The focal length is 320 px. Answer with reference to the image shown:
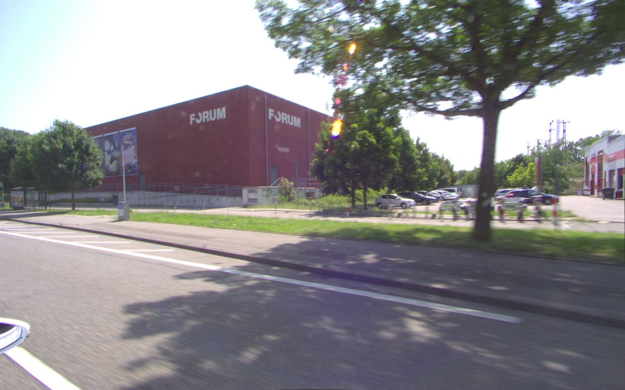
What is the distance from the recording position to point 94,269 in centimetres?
698

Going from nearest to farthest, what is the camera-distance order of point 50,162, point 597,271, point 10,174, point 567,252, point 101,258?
point 597,271
point 567,252
point 101,258
point 50,162
point 10,174

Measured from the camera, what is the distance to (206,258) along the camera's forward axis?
822 centimetres

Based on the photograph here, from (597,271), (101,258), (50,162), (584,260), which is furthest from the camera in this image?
(50,162)

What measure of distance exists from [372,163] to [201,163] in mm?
24117

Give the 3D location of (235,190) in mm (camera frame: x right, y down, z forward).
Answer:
(-8359, -1030, 34565)

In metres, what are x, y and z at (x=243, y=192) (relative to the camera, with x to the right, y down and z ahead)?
(-6.45, -0.71, 29.74)

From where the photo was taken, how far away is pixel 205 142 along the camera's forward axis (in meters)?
37.0

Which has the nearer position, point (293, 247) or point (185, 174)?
point (293, 247)

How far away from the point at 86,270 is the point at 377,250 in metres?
6.68

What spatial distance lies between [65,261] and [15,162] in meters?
40.9

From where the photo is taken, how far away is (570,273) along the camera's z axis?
5748 mm

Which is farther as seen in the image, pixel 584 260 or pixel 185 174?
pixel 185 174

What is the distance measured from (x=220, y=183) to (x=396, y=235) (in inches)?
1163

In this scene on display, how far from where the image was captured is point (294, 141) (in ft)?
131

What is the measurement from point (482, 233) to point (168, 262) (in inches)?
310

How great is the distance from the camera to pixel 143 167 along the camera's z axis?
44.4 m

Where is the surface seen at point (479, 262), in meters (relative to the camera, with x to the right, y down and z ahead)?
(3.49, 1.24, 6.71)

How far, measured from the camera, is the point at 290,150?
39.2m

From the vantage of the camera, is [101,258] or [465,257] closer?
[465,257]

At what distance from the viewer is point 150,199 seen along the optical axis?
133 feet

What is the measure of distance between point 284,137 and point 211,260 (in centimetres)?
3141

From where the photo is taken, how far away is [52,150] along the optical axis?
27172mm
